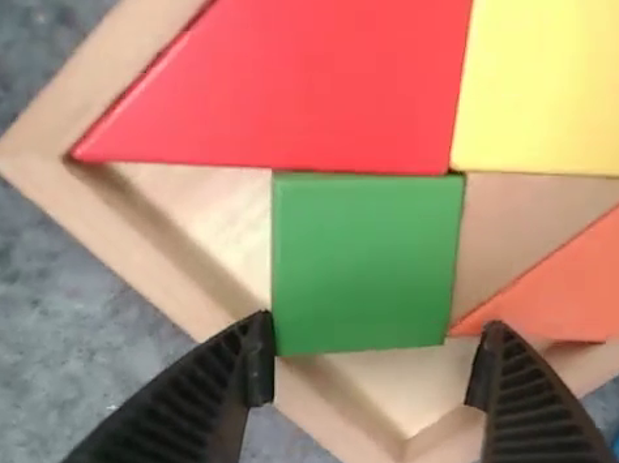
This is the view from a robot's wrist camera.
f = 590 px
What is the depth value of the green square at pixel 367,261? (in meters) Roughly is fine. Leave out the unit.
0.12
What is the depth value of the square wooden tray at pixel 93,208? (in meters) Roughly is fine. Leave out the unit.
0.12
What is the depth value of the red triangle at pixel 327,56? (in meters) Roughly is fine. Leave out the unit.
0.10
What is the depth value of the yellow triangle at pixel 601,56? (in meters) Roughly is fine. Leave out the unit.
0.10
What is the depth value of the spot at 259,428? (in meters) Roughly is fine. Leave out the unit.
0.15
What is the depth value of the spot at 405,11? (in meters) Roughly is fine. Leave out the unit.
0.10
